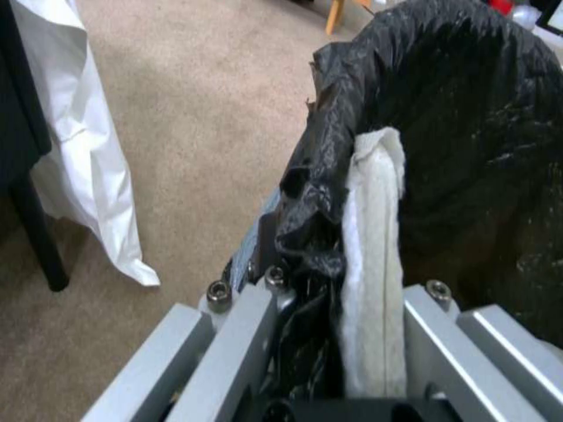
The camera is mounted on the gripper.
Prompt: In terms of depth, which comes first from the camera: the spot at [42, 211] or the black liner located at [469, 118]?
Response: the black liner located at [469, 118]

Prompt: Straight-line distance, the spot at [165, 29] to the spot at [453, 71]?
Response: 1081mm

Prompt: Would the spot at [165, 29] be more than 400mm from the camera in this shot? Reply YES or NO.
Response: YES

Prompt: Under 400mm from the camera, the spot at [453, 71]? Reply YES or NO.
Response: YES

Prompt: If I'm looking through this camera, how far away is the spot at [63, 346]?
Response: 405mm

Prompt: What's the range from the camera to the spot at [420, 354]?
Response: 79mm

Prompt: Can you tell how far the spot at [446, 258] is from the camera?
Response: 214mm

